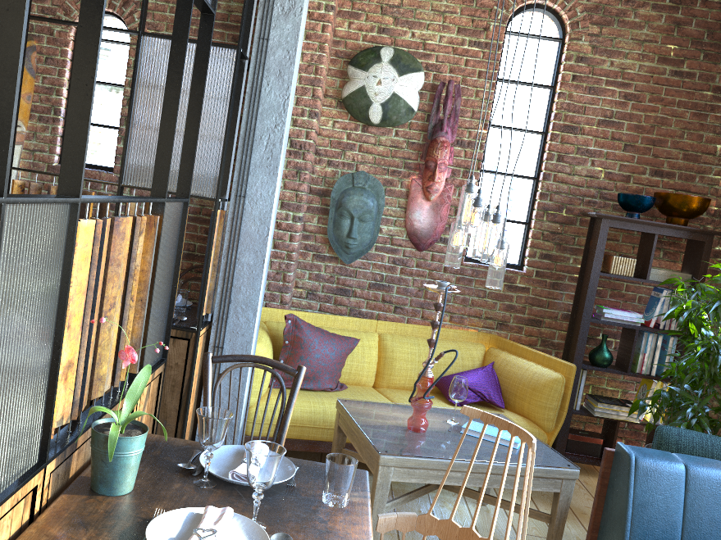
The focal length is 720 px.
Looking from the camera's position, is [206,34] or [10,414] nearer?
[10,414]

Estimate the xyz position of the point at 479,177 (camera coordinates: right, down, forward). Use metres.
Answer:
(0.81, -0.63, 4.99)

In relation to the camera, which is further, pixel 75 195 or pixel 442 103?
pixel 442 103

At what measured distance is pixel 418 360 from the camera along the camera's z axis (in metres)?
4.65

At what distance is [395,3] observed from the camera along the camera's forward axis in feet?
15.7

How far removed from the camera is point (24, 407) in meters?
1.45

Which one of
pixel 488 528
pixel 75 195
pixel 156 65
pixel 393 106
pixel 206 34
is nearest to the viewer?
pixel 75 195

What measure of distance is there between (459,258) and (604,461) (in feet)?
4.01

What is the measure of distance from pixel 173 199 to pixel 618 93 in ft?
11.7

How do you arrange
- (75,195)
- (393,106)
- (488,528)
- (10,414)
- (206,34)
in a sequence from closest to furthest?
(10,414) → (75,195) → (206,34) → (488,528) → (393,106)

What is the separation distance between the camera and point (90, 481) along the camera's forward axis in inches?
68.2

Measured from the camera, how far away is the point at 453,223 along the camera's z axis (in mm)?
3506

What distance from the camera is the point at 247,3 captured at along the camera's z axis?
3.08 m

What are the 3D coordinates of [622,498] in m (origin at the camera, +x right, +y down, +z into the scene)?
(0.87, 0.76, 2.48)

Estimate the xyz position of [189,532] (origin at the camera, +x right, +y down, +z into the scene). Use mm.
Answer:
(-380, 584, 1593)

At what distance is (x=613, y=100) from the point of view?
4.87 m

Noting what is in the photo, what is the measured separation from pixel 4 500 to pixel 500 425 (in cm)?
123

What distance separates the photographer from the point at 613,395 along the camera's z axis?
16.6 feet

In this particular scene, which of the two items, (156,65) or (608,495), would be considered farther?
(156,65)

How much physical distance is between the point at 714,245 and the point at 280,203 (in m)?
2.83

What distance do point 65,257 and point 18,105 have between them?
1.95m

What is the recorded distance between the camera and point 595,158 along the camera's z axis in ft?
16.1

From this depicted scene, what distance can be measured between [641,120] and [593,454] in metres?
2.21
